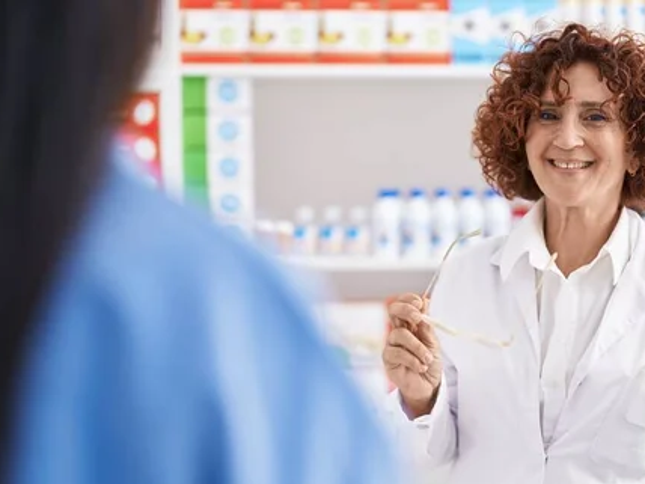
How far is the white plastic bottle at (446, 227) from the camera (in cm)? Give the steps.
Endpoints: (437, 189), (441, 258)
Real size ~ 18.9 cm
Apparent size = sqrt((441 - 437)**2 + (258 - 189)**2) = 69 px
Focal length ~ 1170 px
Distance = focal length * real size / apparent size = 1170 * 18.9 / 69 = 320.5 cm
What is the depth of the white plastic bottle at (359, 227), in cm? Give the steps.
Endpoints: (357, 205), (357, 255)
Real size ~ 13.8 cm
Apparent size = 255 - 205 = 50 px
Distance = focal length * real size / apparent size = 1170 * 13.8 / 50 = 322.9 cm
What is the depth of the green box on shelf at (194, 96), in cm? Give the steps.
Endpoints: (194, 76), (194, 111)
Real size ~ 9.6 cm
Apparent size = 111 - 76 = 35 px
Distance = focal length * real size / apparent size = 1170 * 9.6 / 35 = 320.9 cm
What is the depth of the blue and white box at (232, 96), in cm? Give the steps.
Endpoints: (206, 95), (252, 94)
Real size ~ 12.2 cm
Apparent size = sqrt((252 - 206)**2 + (95 - 94)**2) = 46 px
Distance = focal length * real size / apparent size = 1170 * 12.2 / 46 = 310.3 cm
